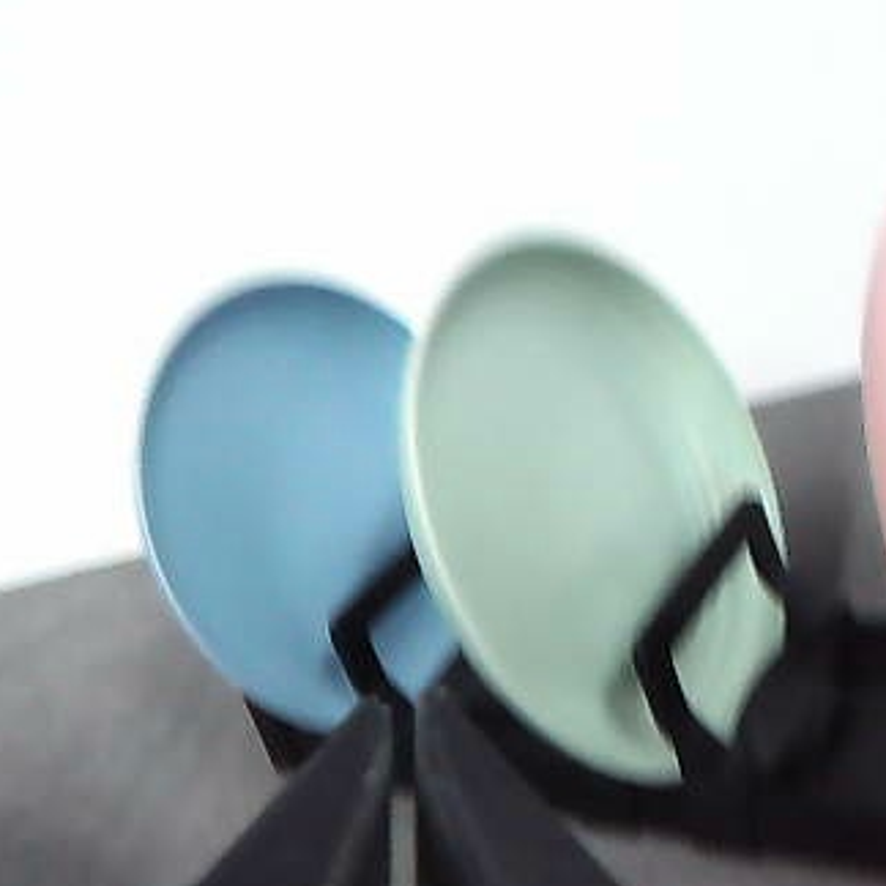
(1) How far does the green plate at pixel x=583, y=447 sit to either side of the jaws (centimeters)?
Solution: right by 7.4
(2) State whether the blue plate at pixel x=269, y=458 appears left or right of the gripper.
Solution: left
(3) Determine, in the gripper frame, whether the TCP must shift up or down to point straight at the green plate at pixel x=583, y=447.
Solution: down
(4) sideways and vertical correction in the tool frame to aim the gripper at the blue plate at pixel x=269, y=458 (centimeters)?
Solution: left by 5.7; down by 13.6
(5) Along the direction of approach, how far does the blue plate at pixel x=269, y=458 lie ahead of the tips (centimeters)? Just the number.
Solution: 41.1
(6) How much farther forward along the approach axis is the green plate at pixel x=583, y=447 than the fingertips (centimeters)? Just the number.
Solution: 34.8
